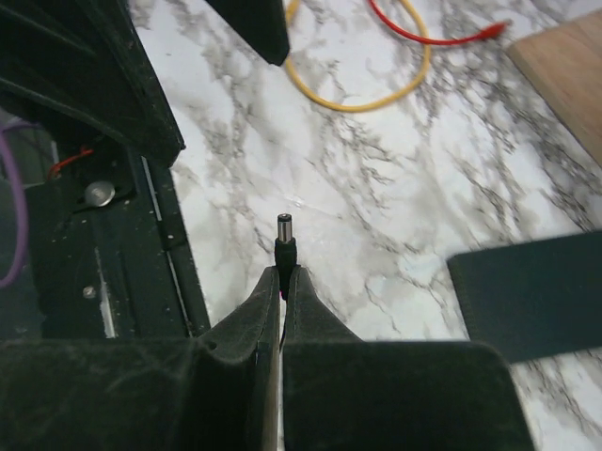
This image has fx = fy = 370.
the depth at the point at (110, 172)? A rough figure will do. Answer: 388 millimeters.
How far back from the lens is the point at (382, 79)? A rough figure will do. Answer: 432 millimeters.
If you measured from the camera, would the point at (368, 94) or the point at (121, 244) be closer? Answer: The point at (121, 244).
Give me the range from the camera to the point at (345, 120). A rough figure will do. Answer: 412 millimeters.
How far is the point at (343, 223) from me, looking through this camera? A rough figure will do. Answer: 370 millimeters.
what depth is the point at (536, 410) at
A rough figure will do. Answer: 309 millimeters.
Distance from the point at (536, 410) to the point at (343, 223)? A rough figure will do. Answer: 232 millimeters.
